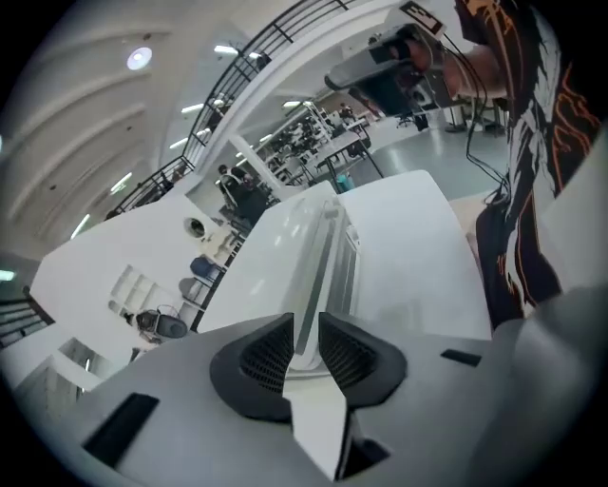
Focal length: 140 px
<question>How far off is the point at x=266, y=152 from whoever took this picture? In m, please. No need to be exact. Return JSON.</question>
<answer>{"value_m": 3.6}</answer>
<question>what depth is the point at x=254, y=113 at
In m, please. No need to be exact. Return JSON.</question>
<answer>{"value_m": 2.8}</answer>
<question>depth from camera for the point at x=300, y=134
In m, please. No need to be exact. Return JSON.</question>
<answer>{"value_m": 3.1}</answer>
<question>How far from the camera would you say the point at x=223, y=228 is? In m, please. No need to be exact. Return JSON.</question>
<answer>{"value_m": 3.4}</answer>
<question>Calculate the distance from the point at x=256, y=158 to the point at x=184, y=283. In m, please. No need to be exact. Return JSON.</question>
<answer>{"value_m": 3.7}</answer>
<question>Which of the point at x=364, y=290 and the point at x=256, y=158 is at the greater distance from the camera? Return JSON.</question>
<answer>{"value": "point at x=256, y=158"}</answer>
<question>Find the distance between the point at x=266, y=152 and the point at x=223, y=228. In m, please. No need to be exact. Return JSON.</question>
<answer>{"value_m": 2.4}</answer>
<question>Give me the depth of the point at x=184, y=283. In m, please. No need to be exact. Return JSON.</question>
<answer>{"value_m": 2.5}</answer>
